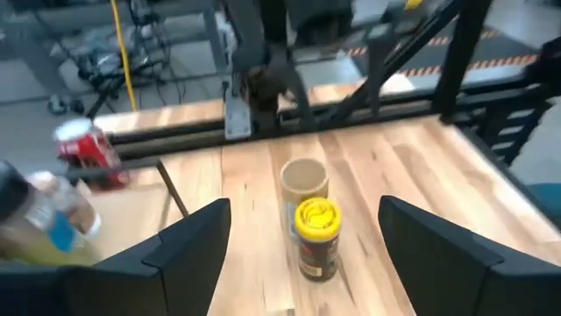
Out of the spot at pixel (494, 26) and the spot at pixel (331, 214), which is closer in?
the spot at pixel (331, 214)
which one is more distant the spot at pixel (445, 236) or the spot at pixel (270, 240)
the spot at pixel (270, 240)
the camera and the spot at pixel (497, 13) less than 2000 millimeters apart? True or false?
false
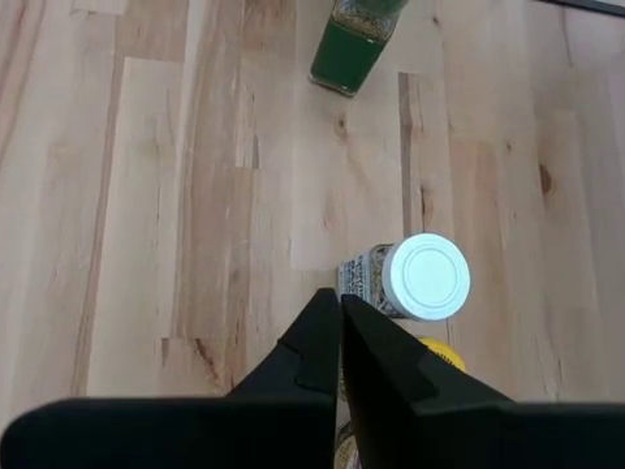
Out of the spot at pixel (496, 301) and the spot at pixel (74, 215), which is closer in?
the spot at pixel (74, 215)
which one is more distant the spot at pixel (42, 167) or the spot at pixel (423, 113)
the spot at pixel (423, 113)
the camera and the spot at pixel (86, 364) less than 430 millimeters apart? True or false?
true
